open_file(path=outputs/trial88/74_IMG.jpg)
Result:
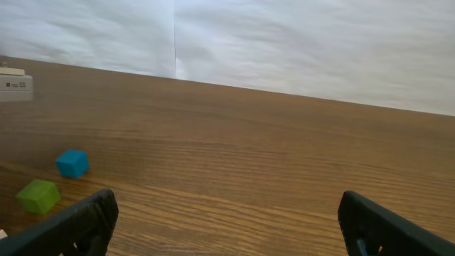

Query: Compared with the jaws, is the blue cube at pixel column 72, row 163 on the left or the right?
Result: My answer: left.
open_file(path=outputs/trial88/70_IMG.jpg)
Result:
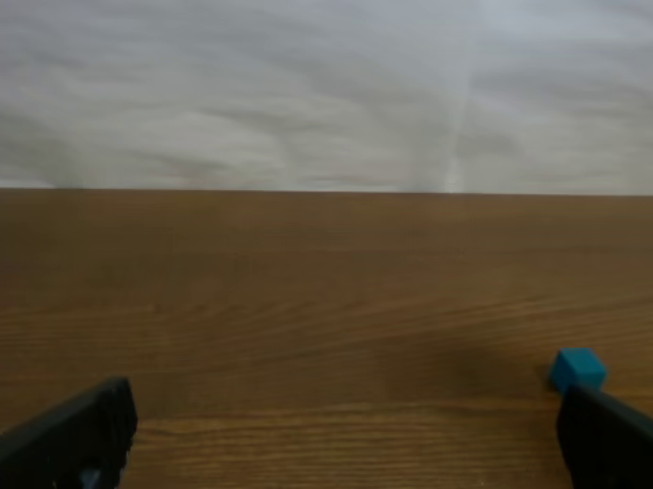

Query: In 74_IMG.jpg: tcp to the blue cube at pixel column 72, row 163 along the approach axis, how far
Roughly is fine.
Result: 177 millimeters ahead.
